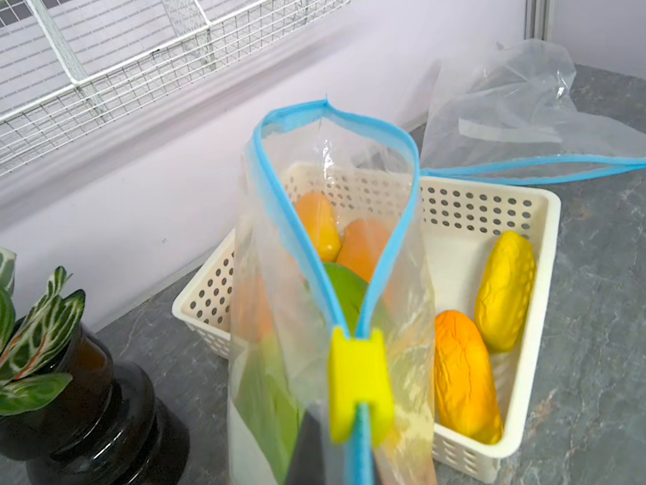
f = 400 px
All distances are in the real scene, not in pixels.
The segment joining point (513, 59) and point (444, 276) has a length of 47 cm.
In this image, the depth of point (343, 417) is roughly 8 cm.
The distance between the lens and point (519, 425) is 28 cm.
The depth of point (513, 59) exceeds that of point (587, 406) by 35 cm.
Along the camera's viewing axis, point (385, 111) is 71 cm out.
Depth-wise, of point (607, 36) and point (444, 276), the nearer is point (444, 276).
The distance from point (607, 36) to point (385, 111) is 41 cm.
